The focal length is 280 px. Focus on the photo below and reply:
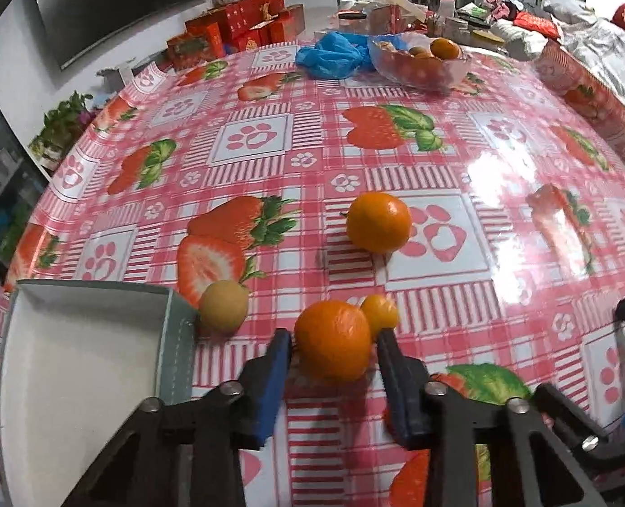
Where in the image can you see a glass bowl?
[403,73]

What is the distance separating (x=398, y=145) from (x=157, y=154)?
241 millimetres

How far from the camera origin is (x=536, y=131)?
21.5 centimetres

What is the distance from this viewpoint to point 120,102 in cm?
31.3

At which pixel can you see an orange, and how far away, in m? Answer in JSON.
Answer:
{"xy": [332, 339], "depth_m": 0.097}

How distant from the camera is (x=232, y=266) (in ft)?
0.544

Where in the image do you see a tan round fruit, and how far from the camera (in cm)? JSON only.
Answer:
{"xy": [223, 305], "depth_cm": 13.2}

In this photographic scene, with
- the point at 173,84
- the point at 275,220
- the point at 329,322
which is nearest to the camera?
the point at 329,322

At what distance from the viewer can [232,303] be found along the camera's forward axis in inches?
5.25

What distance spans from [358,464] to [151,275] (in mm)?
172

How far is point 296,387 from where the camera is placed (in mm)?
124

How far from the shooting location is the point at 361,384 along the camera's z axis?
0.398 feet

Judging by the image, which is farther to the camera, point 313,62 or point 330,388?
point 313,62

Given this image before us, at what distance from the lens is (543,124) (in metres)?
0.223

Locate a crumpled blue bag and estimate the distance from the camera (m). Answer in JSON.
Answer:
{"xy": [331, 52], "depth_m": 0.282}

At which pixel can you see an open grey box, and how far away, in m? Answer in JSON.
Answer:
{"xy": [176, 347], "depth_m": 0.119}

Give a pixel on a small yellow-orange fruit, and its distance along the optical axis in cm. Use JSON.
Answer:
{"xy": [379, 311], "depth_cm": 12.2}

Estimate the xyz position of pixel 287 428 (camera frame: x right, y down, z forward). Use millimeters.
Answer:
(-13, 83, 114)

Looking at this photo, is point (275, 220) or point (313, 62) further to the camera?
point (313, 62)

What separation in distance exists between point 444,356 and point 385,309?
41 millimetres

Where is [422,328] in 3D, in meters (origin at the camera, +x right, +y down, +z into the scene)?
(0.056, 0.039, 0.131)

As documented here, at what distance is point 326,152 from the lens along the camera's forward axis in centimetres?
21.1

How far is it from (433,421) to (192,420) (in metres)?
0.066
